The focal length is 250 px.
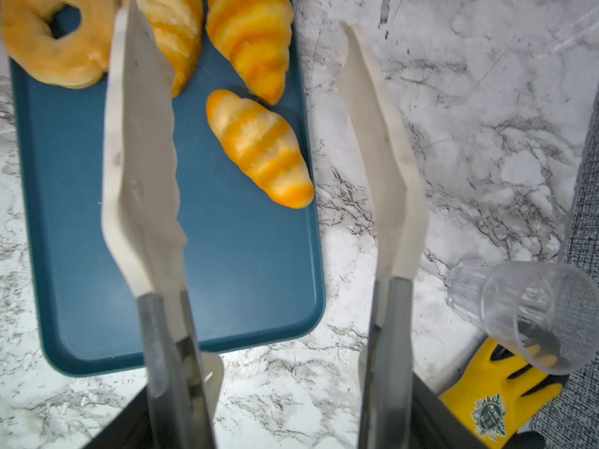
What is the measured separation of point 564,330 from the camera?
23.4cm

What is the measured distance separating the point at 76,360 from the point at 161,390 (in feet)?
0.87

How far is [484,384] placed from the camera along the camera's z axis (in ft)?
0.89

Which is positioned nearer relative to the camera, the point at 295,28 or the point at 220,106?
the point at 220,106

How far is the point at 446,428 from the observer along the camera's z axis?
0.06m

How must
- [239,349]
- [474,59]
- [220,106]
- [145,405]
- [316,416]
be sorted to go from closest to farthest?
[145,405]
[220,106]
[239,349]
[316,416]
[474,59]

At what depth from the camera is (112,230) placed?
0.198 feet

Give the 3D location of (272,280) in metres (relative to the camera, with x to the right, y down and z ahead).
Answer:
(-0.029, 0.053, 0.261)

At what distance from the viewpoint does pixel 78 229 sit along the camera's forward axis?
9.14 inches

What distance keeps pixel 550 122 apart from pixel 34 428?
635 mm

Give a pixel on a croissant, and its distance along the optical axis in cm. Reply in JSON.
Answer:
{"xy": [258, 148], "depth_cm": 22.1}

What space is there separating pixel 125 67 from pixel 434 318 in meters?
0.33

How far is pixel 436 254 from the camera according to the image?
29.4 centimetres

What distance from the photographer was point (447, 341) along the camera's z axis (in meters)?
0.30

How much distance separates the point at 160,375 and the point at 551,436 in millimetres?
494

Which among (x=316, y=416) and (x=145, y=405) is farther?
(x=316, y=416)

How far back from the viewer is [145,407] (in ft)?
0.21

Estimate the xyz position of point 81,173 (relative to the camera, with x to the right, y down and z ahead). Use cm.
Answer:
(-21.1, -4.7, 23.1)
